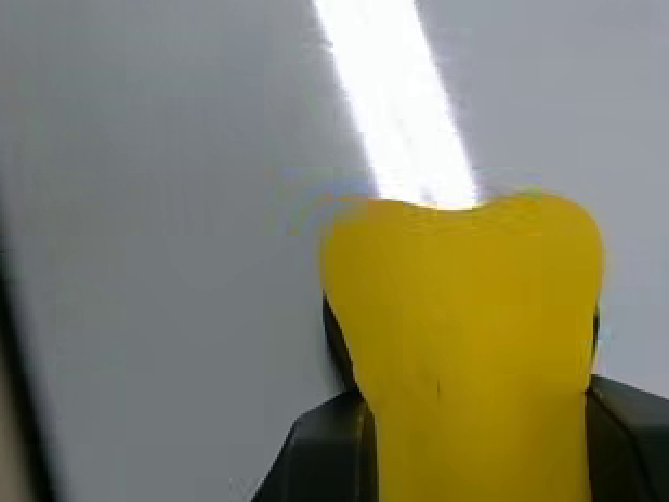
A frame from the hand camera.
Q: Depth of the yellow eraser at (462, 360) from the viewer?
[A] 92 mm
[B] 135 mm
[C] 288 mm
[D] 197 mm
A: [A] 92 mm
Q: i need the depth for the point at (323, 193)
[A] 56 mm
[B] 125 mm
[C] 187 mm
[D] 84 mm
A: [B] 125 mm
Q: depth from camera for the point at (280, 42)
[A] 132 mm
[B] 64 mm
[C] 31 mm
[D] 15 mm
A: [A] 132 mm
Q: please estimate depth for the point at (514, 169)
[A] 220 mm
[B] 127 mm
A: [B] 127 mm
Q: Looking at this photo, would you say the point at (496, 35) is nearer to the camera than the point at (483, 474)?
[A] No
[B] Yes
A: [A] No
